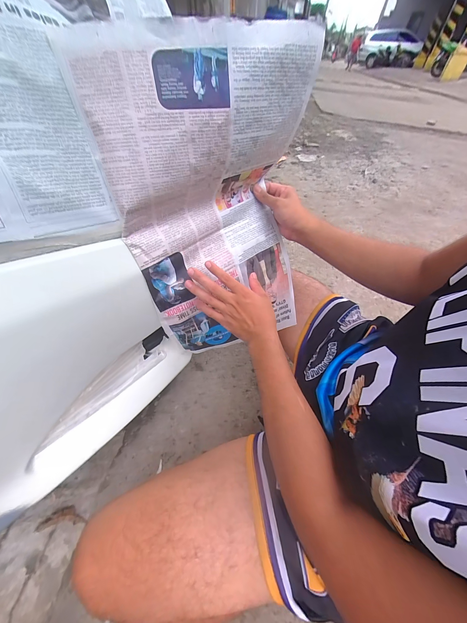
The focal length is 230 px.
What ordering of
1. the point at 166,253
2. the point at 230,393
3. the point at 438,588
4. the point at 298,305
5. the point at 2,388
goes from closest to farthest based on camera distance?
the point at 438,588 < the point at 2,388 < the point at 166,253 < the point at 298,305 < the point at 230,393

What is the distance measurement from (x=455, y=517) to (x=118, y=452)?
66.0 centimetres

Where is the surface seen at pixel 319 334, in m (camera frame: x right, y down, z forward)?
(0.181, 0.049, 0.491)

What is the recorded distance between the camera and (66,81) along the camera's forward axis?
24.9cm

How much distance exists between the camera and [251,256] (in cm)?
48.5

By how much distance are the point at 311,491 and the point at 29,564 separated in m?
0.612

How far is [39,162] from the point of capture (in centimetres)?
25.2

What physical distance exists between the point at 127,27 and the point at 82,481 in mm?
788

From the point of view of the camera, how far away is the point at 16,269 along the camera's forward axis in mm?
261

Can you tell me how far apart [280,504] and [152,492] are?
179mm

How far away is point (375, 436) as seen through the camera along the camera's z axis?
0.196 meters

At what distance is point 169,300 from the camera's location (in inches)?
16.80

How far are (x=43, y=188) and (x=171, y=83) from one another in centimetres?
18.2

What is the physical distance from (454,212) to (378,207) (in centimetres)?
43.7

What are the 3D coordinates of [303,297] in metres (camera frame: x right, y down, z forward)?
(0.165, -0.033, 0.548)

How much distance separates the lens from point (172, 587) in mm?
267

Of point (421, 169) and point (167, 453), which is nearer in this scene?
point (167, 453)

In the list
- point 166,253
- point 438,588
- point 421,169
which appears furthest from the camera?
point 421,169

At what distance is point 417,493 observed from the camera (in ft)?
0.491

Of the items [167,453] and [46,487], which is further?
[167,453]

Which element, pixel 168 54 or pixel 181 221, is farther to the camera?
pixel 181 221

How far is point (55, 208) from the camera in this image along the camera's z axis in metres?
0.270

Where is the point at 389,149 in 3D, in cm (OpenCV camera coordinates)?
(128.2, -133.3, 192.6)
